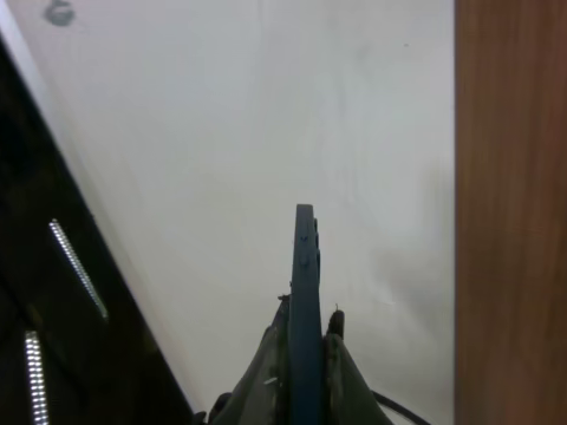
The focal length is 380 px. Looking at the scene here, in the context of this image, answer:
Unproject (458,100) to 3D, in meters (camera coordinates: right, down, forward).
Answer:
(0.190, -0.121, 0.399)

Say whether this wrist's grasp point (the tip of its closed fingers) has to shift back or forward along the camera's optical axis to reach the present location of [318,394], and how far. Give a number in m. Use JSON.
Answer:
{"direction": "back", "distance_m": 0.021}

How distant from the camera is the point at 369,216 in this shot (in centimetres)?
43.6

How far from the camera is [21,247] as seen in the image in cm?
175.7

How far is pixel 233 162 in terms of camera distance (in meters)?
0.38

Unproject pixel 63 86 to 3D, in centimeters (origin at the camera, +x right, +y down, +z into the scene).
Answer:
(-17.7, -10.2, 32.1)

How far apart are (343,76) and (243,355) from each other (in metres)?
0.35

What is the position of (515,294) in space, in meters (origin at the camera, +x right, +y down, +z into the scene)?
(0.252, 0.089, 0.394)

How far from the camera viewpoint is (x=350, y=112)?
14.96 inches

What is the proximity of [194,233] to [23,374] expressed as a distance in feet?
6.12

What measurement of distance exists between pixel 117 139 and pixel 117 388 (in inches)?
74.72

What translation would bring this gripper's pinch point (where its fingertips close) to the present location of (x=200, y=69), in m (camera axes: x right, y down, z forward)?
(-0.079, -0.159, 0.243)

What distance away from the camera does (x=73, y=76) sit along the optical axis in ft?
1.05

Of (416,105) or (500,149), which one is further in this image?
(416,105)

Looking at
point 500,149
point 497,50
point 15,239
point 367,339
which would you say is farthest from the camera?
point 15,239

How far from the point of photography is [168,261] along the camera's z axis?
0.41 meters

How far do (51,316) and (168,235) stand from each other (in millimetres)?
1811

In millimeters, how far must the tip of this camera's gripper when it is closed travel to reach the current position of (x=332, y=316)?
403

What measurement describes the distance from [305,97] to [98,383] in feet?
6.58

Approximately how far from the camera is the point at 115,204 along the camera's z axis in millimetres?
370

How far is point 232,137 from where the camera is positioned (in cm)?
36.7

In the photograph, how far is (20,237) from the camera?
5.737 ft

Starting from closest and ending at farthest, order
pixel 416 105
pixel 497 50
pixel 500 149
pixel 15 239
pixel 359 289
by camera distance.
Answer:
1. pixel 497 50
2. pixel 500 149
3. pixel 416 105
4. pixel 359 289
5. pixel 15 239

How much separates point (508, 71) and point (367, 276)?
270 millimetres

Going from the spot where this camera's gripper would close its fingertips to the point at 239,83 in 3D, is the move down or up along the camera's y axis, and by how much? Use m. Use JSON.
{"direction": "up", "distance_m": 0.151}

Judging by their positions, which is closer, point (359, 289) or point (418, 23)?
point (418, 23)

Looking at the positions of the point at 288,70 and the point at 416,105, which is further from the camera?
the point at 416,105
